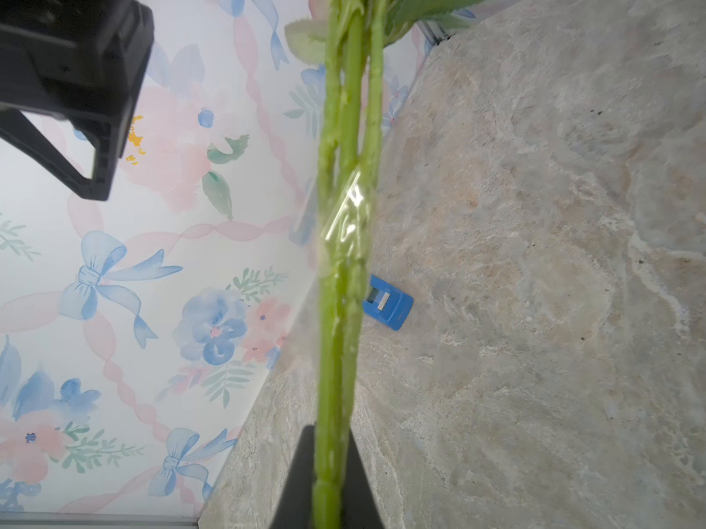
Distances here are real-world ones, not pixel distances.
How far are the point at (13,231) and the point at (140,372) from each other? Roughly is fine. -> 11 inches
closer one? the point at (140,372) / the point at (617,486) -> the point at (617,486)
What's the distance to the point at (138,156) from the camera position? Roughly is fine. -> 18 inches
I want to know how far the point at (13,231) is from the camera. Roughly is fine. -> 15 inches
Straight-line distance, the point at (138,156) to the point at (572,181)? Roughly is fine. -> 24 inches
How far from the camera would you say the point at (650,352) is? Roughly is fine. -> 10 inches
